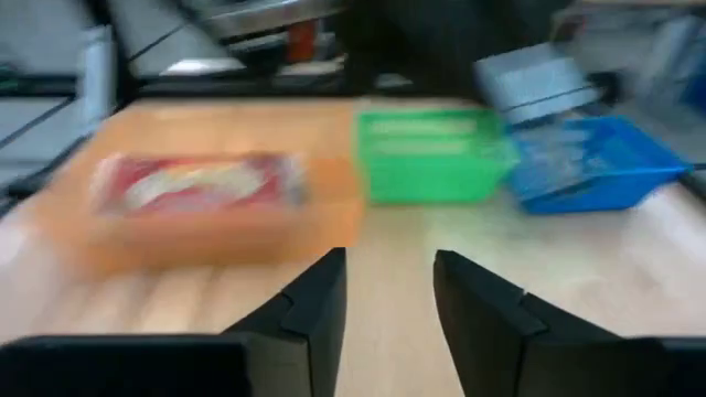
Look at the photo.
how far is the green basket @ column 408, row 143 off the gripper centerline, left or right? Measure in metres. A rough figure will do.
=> right: 0.05
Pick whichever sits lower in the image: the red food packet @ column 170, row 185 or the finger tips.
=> the finger tips
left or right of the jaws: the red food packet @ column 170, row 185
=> left
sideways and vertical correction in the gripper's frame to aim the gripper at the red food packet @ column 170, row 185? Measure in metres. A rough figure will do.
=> left: 0.18, down: 0.05
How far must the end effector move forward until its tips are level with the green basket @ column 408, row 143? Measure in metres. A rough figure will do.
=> 0.33
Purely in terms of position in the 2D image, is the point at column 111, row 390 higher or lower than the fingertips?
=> lower
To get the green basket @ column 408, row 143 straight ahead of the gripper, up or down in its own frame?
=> down
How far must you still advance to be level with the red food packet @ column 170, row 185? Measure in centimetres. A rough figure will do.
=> 22
